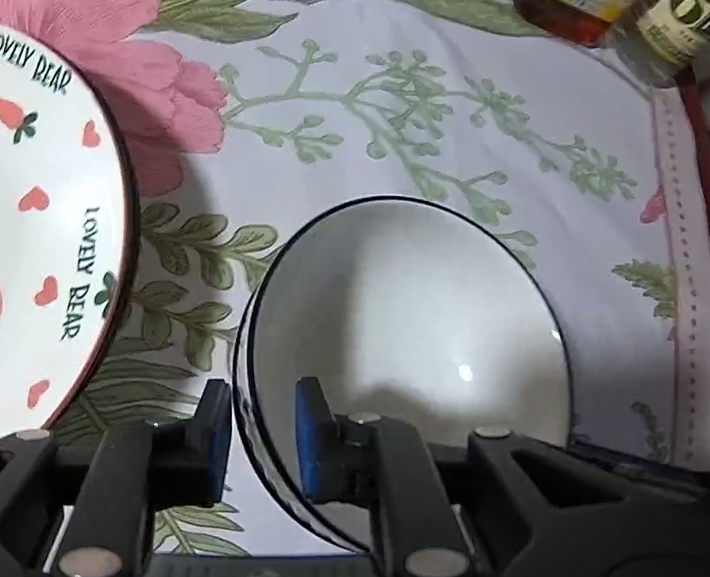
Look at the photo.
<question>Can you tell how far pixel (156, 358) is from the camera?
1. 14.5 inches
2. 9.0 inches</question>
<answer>2</answer>
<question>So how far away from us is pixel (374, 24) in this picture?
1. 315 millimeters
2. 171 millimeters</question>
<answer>1</answer>
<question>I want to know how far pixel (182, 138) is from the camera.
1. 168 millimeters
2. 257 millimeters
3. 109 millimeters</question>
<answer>2</answer>
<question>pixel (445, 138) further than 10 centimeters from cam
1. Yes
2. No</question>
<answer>1</answer>
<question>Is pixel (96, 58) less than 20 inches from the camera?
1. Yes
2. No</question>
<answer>1</answer>
